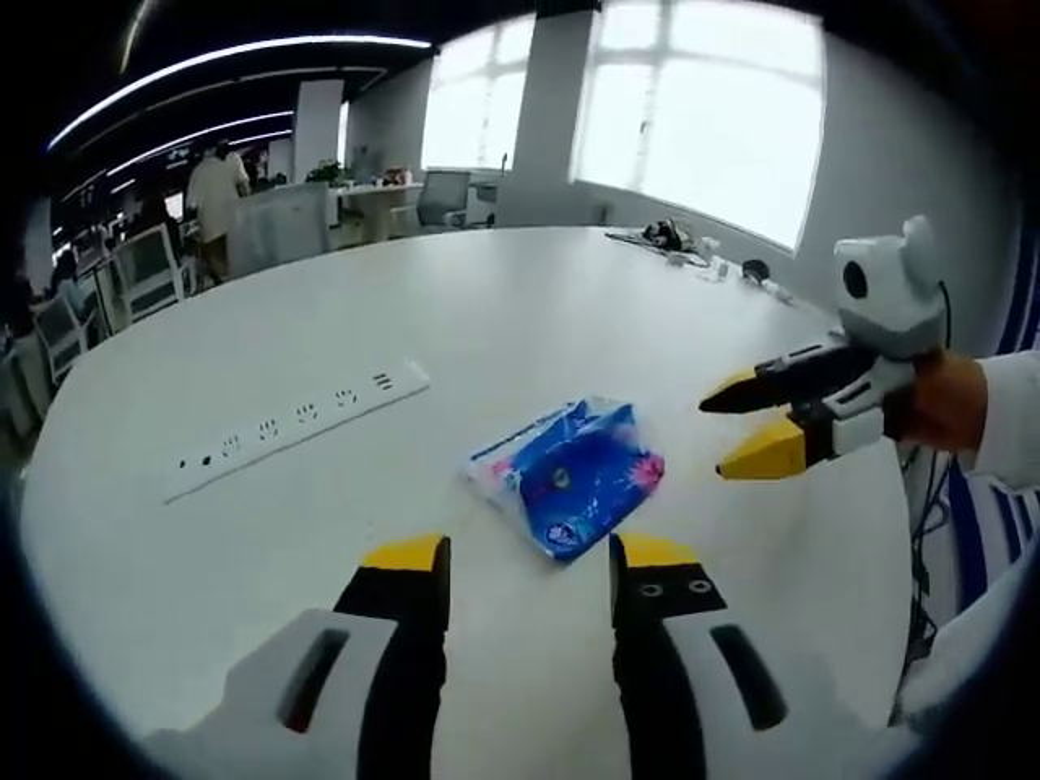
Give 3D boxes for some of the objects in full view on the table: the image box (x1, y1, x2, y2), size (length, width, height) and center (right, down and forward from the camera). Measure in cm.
1. blue plastic package: [465, 398, 665, 561]; [13.0, 10.9, 4.5]; [3.9, 4.8, 24.1] cm

